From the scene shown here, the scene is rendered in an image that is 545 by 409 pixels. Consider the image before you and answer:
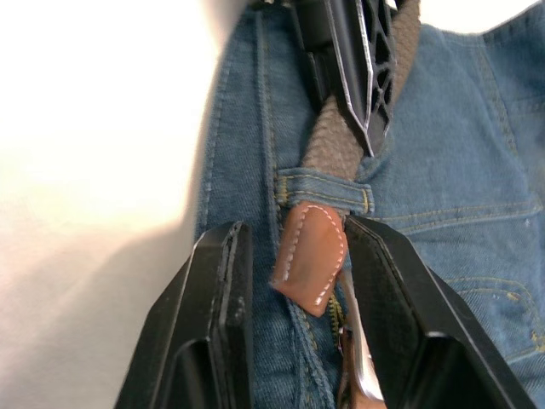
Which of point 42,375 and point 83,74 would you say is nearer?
point 42,375

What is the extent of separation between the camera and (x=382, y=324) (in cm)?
7.1

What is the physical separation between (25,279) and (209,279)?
0.192ft

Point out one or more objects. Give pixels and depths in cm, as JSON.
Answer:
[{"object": "belt", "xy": [312, 259], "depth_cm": 9.8}]

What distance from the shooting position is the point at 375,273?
75mm

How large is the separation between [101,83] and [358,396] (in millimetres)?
128

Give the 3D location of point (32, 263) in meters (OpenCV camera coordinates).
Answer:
(-0.066, 0.017, 0.090)

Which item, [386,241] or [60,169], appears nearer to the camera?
[386,241]

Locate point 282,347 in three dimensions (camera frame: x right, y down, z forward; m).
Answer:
(0.003, 0.044, 0.101)

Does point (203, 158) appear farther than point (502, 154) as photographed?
No

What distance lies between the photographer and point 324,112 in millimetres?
124

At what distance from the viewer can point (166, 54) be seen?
0.412 feet

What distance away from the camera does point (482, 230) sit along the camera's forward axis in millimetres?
162

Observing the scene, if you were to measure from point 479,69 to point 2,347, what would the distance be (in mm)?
267

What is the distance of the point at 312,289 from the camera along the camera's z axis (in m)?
0.096

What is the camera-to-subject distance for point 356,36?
0.114 meters

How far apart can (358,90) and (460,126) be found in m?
0.094

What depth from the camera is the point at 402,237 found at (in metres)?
0.079
